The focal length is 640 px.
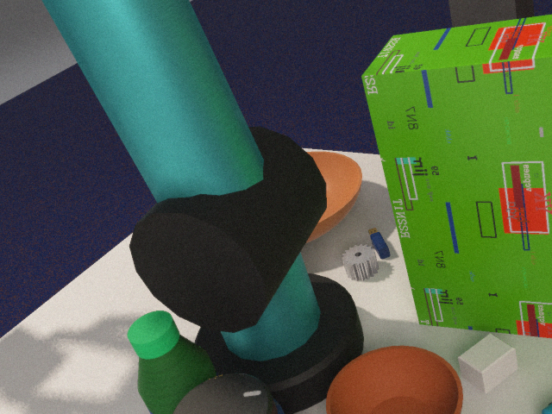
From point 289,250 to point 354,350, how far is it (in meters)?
0.111

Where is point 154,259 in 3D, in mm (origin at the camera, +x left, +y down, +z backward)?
(84, 36, -444)

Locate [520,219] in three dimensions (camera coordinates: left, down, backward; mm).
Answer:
(-164, 8, -427)

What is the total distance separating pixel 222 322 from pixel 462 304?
0.611 ft

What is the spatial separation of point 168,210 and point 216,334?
6.41 inches

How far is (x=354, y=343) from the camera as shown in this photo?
0.497 metres

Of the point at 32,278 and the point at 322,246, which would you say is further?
the point at 32,278

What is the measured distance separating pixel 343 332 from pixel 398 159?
0.470ft

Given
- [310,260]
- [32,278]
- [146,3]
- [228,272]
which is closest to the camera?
[146,3]

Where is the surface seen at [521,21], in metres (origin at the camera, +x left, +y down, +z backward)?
(-0.159, -0.120, -0.414)

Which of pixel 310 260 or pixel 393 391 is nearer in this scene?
pixel 393 391

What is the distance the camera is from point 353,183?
699mm

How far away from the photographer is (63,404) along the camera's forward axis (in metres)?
0.570

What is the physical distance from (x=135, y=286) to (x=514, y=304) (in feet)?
1.315

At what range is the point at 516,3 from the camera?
6.322ft

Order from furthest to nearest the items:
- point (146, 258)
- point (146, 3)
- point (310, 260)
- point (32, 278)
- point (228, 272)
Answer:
point (32, 278) > point (310, 260) > point (146, 258) > point (228, 272) > point (146, 3)

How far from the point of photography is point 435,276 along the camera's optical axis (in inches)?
19.21

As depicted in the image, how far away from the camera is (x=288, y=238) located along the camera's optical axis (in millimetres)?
439

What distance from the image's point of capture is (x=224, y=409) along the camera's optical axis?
36.4cm

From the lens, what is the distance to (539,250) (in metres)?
0.435

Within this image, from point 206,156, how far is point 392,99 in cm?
12.7

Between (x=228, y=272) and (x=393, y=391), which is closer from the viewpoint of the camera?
(x=228, y=272)

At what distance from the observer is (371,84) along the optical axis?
0.417 metres
